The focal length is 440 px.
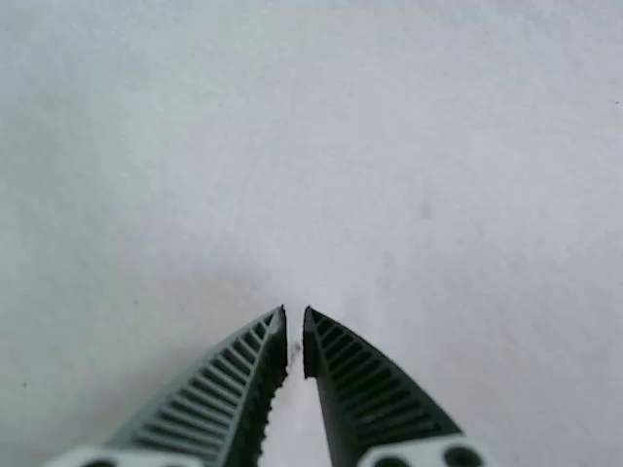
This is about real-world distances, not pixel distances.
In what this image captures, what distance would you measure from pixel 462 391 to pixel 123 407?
0.117 metres

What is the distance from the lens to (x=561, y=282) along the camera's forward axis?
0.593 ft

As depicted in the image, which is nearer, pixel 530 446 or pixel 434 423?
pixel 434 423

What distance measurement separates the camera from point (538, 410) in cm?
16.1

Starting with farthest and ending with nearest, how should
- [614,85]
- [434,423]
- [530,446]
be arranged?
[614,85], [530,446], [434,423]

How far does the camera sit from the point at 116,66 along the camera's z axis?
7.55 inches

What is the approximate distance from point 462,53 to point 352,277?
0.133m

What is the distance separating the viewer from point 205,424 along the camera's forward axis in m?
0.084

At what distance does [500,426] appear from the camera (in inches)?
6.17

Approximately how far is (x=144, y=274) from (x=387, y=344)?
0.305 feet

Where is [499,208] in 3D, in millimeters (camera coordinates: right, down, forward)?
(81, -11, 190)

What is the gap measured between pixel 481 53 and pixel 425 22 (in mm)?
32

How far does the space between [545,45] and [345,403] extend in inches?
8.93

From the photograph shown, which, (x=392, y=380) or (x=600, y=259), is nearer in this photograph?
(x=392, y=380)

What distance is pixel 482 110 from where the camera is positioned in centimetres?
20.9

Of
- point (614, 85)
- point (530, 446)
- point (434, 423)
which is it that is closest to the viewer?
point (434, 423)

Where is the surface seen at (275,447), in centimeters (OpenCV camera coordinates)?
(-1.2, 7.0, 14.5)

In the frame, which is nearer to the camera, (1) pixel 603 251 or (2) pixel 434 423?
(2) pixel 434 423

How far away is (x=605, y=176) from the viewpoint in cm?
20.4

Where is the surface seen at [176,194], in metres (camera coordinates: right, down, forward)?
(-0.053, -0.016, 0.174)

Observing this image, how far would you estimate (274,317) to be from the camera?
0.123 metres

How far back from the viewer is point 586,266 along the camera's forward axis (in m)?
0.185

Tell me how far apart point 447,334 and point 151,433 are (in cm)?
11.7
